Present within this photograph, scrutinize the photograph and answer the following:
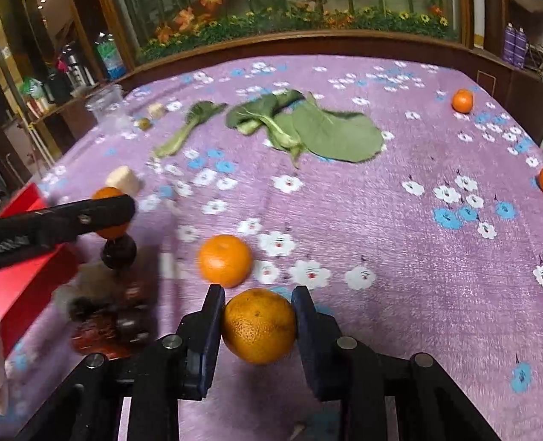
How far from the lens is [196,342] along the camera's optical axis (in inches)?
3.03

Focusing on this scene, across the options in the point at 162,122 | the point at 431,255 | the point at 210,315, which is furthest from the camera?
the point at 162,122

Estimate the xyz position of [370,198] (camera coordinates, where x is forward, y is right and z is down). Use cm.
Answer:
(21.2, 8.4, -1.9)

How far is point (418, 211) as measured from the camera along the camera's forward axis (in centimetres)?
19.5

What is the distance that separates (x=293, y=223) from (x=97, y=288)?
6.44 inches

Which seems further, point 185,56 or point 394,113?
point 185,56

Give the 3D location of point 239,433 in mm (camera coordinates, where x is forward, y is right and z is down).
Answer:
(108, -15, 117)

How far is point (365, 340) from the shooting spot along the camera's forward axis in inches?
5.39

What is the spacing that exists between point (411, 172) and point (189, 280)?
0.730 ft

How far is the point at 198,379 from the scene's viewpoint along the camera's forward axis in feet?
0.21

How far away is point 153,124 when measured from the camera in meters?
0.40

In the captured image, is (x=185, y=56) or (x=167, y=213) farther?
(x=185, y=56)

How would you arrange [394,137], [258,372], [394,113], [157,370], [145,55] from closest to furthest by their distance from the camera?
[157,370] → [258,372] → [394,137] → [394,113] → [145,55]

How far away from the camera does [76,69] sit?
119.4 centimetres

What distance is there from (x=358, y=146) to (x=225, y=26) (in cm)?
121.1

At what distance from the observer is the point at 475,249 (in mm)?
160

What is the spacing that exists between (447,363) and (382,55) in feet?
4.14

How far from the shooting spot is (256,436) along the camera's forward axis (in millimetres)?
107

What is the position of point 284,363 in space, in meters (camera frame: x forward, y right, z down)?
(0.135, 0.009, 0.083)

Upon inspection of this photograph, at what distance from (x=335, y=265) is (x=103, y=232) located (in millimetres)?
156

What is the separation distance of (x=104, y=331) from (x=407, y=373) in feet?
0.56

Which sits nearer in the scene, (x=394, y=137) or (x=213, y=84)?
(x=394, y=137)

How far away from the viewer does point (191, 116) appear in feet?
1.19
